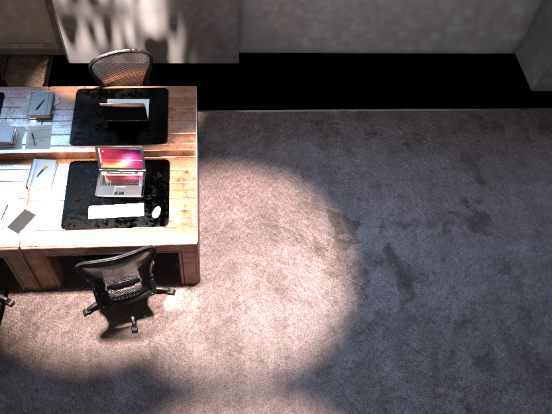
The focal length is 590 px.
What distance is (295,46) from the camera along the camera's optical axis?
699 centimetres

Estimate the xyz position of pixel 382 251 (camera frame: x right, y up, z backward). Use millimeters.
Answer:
(1009, -422, -5617)

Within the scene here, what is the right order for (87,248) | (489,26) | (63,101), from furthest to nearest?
1. (489,26)
2. (63,101)
3. (87,248)

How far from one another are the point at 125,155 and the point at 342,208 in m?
2.21

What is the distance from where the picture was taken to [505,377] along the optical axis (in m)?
5.04

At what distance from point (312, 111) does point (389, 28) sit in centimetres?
143

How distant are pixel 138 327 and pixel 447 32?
193 inches

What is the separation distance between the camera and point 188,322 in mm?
5071

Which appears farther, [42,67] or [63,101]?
[42,67]

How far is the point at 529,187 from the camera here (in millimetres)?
6200

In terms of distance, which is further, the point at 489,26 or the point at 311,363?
the point at 489,26

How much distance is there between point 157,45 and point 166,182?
2147mm

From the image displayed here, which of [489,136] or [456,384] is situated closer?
[456,384]

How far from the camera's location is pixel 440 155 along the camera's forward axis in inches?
250

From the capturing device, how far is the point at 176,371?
483cm

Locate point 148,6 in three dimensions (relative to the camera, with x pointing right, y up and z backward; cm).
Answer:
(-130, 205, -595)

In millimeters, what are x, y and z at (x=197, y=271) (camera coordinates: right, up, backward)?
(-676, -555, -5073)

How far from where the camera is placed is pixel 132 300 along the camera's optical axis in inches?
185

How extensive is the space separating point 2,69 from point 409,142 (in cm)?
461

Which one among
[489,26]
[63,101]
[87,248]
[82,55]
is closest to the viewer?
[87,248]

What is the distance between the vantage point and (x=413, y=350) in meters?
5.09

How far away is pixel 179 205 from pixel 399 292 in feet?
7.08

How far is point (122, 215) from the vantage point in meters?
4.73
